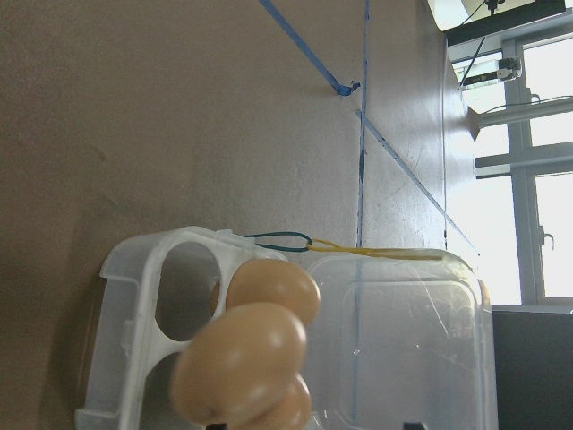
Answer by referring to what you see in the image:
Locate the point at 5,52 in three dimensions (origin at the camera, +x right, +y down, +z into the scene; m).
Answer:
(-0.105, -0.062, 0.154)

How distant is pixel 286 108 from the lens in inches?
12.75

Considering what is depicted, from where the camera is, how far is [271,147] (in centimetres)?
30.3

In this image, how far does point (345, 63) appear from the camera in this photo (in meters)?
0.432

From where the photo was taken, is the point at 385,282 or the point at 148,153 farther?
the point at 385,282

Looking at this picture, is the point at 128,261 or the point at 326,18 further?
the point at 326,18

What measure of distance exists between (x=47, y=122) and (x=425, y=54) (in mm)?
739

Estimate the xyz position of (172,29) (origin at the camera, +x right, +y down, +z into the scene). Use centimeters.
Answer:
(-6.3, -10.3, 22.8)

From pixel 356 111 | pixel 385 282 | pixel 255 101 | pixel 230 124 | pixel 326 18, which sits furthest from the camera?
pixel 356 111

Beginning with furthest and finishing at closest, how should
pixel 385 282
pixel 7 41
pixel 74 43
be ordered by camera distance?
1. pixel 385 282
2. pixel 74 43
3. pixel 7 41

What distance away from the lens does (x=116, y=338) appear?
16.3 centimetres

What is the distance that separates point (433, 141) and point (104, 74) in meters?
0.669

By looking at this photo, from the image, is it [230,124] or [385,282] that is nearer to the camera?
[385,282]

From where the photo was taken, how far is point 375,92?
0.507 m

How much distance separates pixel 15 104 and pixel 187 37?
0.111m

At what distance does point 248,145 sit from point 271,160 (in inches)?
1.11

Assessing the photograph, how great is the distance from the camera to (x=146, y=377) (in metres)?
0.160

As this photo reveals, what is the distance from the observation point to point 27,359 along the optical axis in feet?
0.501

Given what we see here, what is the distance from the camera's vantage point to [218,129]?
0.254 metres

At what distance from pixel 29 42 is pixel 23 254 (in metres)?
0.083

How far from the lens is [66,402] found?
0.163 metres

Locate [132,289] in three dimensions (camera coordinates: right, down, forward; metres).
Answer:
(-0.060, 0.028, 0.163)

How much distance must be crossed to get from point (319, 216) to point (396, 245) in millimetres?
207
